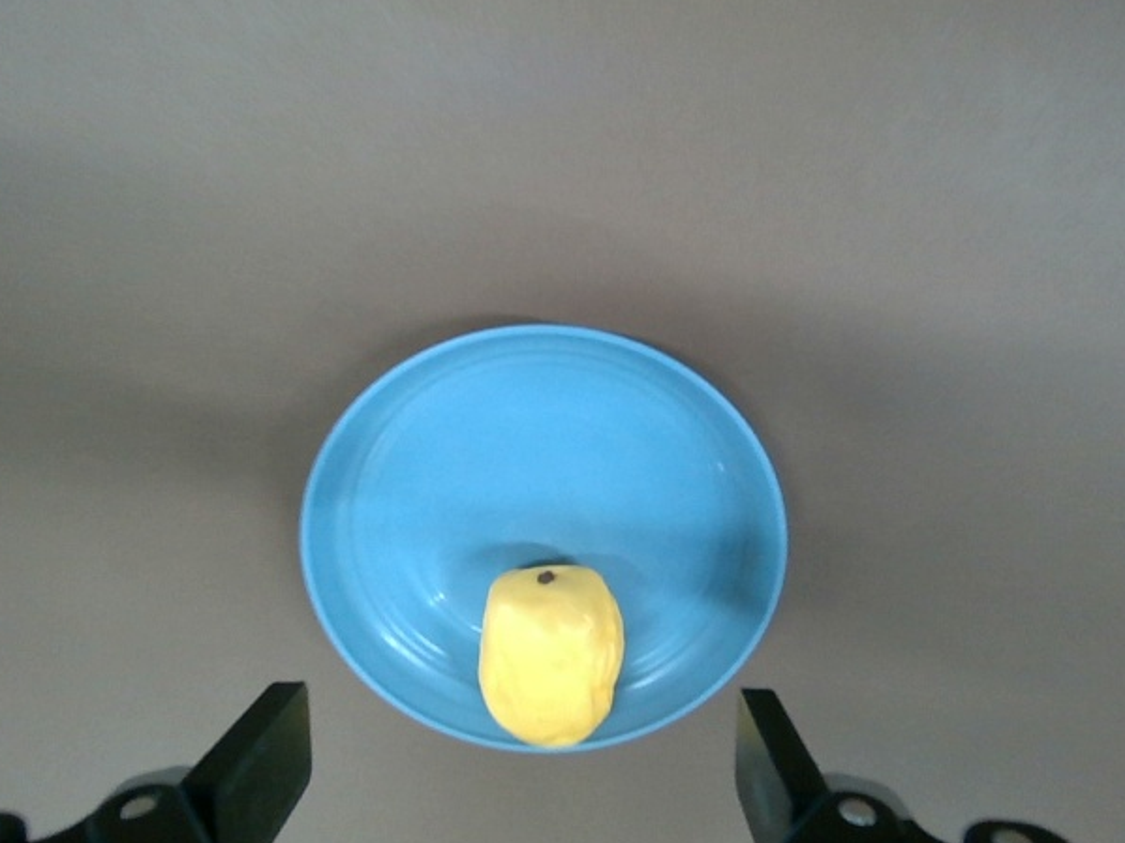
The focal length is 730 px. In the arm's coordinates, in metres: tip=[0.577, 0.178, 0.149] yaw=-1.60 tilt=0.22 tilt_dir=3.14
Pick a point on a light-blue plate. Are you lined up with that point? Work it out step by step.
Light-blue plate: at (528, 444)
Going straight down, the gripper lands at: (545, 463)
Error right in the picture ≈ -0.007 m
Error up in the picture ≈ 0.009 m
Picture right, in the arm's axes = (cos(yaw), sin(yaw)) = (cos(-1.60), sin(-1.60)) = (-0.029, -1.000)
Picture up, in the arm's axes = (-sin(yaw), cos(yaw)) = (1.000, -0.029)
Move = error right × picture right + error up × picture up = -0.007 × (-0.029, -1.000) + 0.009 × (1.000, -0.029) = (0.009, 0.007) m
New position = tip + move = (0.577, 0.178) + (0.009, 0.007) = (0.586, 0.185) m
Distance to move = √(0.009² + 0.007²) = 0.011 m
Lined up (within 0.02 m)? 0.011 < 0.02, so yes
